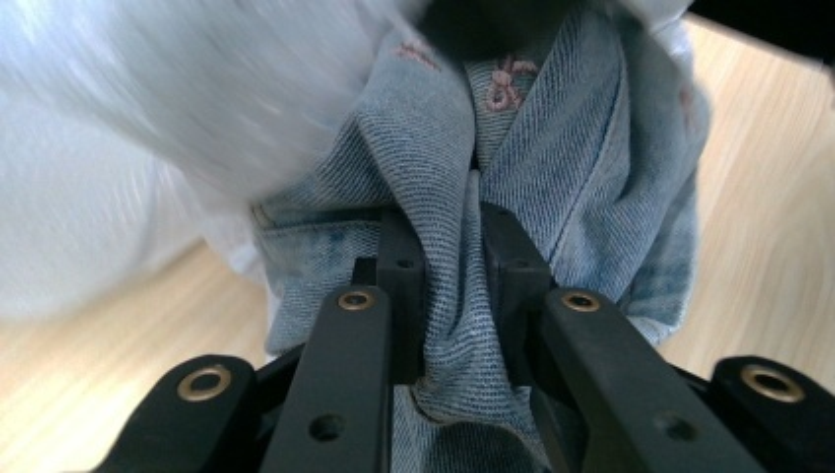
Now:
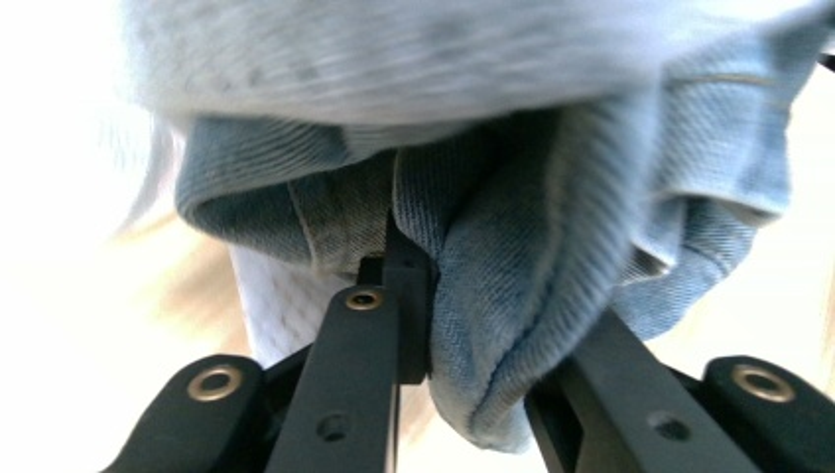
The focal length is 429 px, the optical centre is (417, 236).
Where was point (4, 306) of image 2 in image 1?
[92, 350]
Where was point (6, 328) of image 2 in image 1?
[95, 364]
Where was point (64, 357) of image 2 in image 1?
[131, 381]
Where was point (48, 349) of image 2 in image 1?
[121, 377]
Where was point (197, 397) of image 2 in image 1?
on the gripper
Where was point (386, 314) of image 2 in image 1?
on the gripper
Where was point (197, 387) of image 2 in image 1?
on the gripper
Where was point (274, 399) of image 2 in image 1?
on the gripper
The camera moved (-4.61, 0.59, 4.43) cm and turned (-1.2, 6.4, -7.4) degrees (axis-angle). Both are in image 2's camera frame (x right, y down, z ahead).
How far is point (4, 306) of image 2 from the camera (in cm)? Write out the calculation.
In image 1: (92, 350)
Lens distortion: small
Corrected for the turn = (92, 350) rotated by (1.2, -6.4, 7.4) degrees = (-2, 301)
Disparity in x = -2 - 4 = -6 px, too small to triangulate
Depth: about 12.4 cm
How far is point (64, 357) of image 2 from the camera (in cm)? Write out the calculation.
In image 1: (131, 381)
Lens distortion: small
Corrected for the turn = (131, 381) rotated by (1.2, -6.4, 7.4) degrees = (40, 339)
Disparity in x = 40 - 64 = -24 px
Pixels from centre = 40 - 417 = -377 px
Depth = (focal length * move right - pixels from centre * move ahead) / disparity = (429 * (-4.61) - (-377) * 4.43) / (-24) = (-1977.69 - (-1670.11)) / (-24) = -307.58 / (-24) = 12.8 cm
